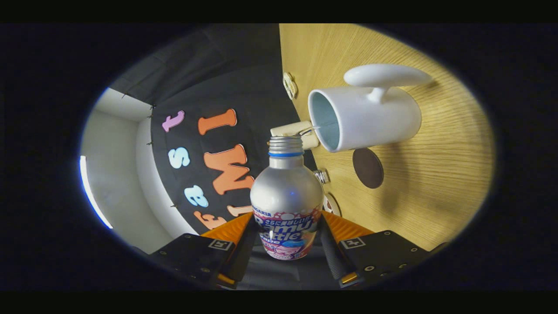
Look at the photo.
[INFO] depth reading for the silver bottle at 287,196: 10 cm.
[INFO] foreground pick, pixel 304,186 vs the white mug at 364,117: The white mug at 364,117.
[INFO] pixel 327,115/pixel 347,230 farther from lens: Pixel 327,115.
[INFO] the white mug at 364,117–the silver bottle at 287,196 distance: 8 cm.
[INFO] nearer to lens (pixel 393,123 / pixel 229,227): Pixel 393,123.
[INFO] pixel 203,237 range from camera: 8 cm.
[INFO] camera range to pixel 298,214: 10 cm.
